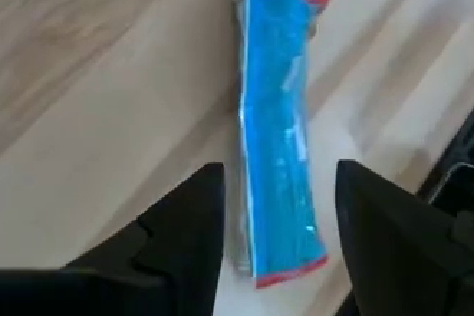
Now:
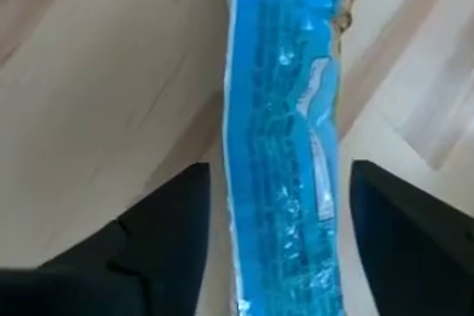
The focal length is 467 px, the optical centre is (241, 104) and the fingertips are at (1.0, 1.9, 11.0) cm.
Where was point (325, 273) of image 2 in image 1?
[303, 196]
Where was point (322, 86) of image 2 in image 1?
[299, 73]
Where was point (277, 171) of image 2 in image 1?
[273, 129]
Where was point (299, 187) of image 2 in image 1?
[286, 138]
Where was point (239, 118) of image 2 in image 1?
[251, 92]
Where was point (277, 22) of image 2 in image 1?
[274, 32]
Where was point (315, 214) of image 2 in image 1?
[296, 158]
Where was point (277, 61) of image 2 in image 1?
[273, 57]
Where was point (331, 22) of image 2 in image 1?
[305, 32]
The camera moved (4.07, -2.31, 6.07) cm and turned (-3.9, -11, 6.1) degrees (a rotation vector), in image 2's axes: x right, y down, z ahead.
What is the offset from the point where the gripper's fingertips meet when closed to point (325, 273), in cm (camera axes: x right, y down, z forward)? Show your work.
In image 1: (303, 196)
Lens distortion: small
Without the rotation = (303, 196) rotated by (3.9, 11, -6.1) degrees = (405, 155)
Disparity in y = 155 - 273 = -118 px
Pixels from centre = 155 - 104 = 51 px
Depth = (focal length * move down - pixels from centre * move ahead) / disparity = (467 * (-2.31) - 51 * 6.07) / (-118) = (-1078.77 - 309.57) / (-118) = -1388.34 / (-118) = 11.8 cm
Right of the camera = (x - centre x) * depth / focal length = (325 - 241) * 11.8 / 467 = 2.1 cm
Down from the camera = (y - centre y) * depth / focal length = (273 - 104) * 11.8 / 467 = 4.3 cm
From the fingertips = (right, down, depth) - fingertips = (2.1, 4.3, 11.8) - (1.0, 1.9, 11.0) = (1.1, 2.4, 0.8) cm
Would the fingertips close on that exact spot? no
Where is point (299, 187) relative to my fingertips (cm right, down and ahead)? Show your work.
In image 1: (286, 138)
Lens distortion: small
Without the rotation = (286, 138) rotated by (3.9, 11, -6.1) degrees = (381, 97)
Disparity in y = 97 - 187 = -90 px
Pixels from centre = 97 - 104 = -7 px
Depth = (focal length * move down - pixels from centre * move ahead) / disparity = (467 * (-2.31) - (-7) * 6.07) / (-90) = (-1078.77 - (-42.49)) / (-90) = -1036.28 / (-90) = 11.5 cm
Right of the camera = (x - centre x) * depth / focal length = (299 - 241) * 11.5 / 467 = 1.4 cm
Down from the camera = (y - centre y) * depth / focal length = (187 - 104) * 11.5 / 467 = 2.0 cm
From the fingertips = (right, down, depth) - fingertips = (1.4, 2.0, 11.5) - (1.0, 1.9, 11.0) = (0.4, 0.1, 0.5) cm
Would the fingertips close on that exact spot? maybe
